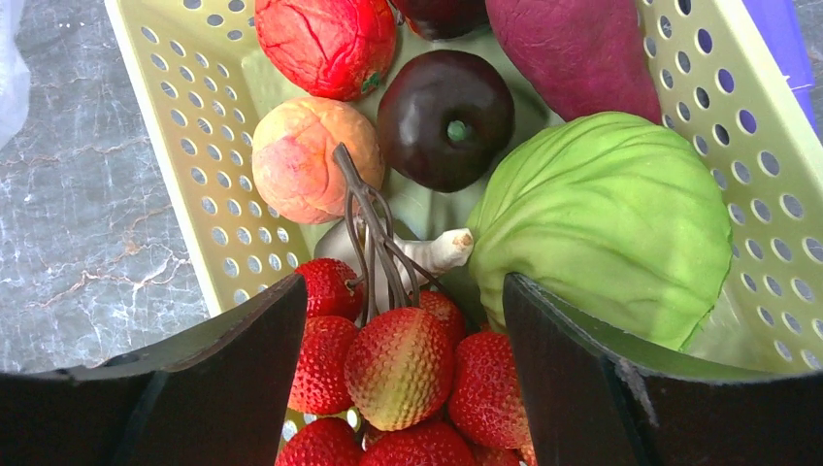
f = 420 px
### Imagine someone sliding the red fruit at (487, 412) over to the peach. Right or left, in the image?
left

### In the wrist camera image, does the purple sweet potato need to be moved right or left to be at the peach?
left

### Does sliding the red fruit at (487, 412) across to the basket at (210, 84) bring it closer to the camera or take it farther from the camera?
farther

